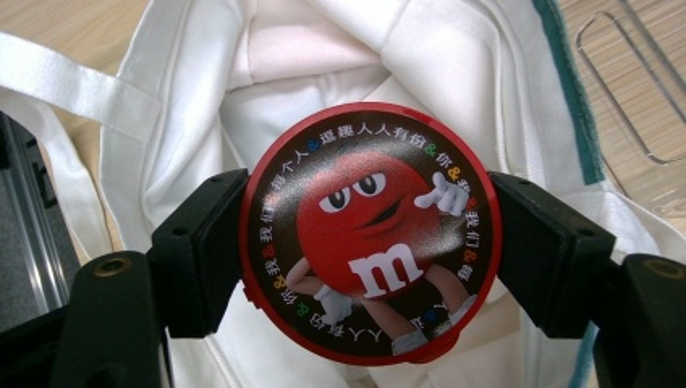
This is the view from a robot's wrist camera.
Question: Is the spot at column 162, row 99 nearer to the camera than the spot at column 52, row 228, or the other way round?
Answer: The spot at column 162, row 99

Question: Where along the depth axis is the spot at column 230, row 46, counting from the camera?
Answer: 8.5 in

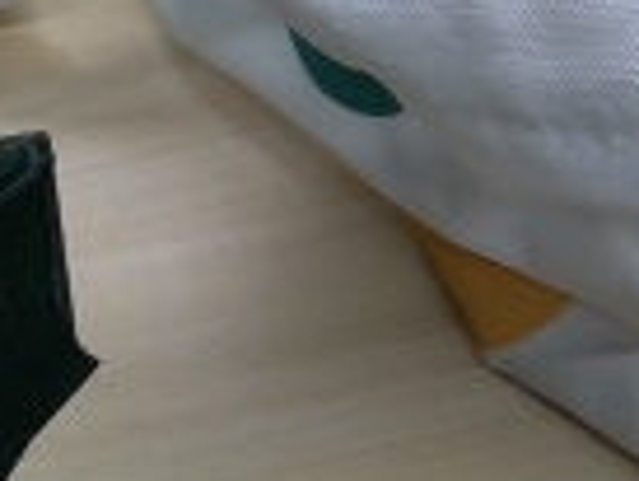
Question: Where along the depth axis is the spot at column 165, row 133, counting from the camera?
Answer: 9.0 in

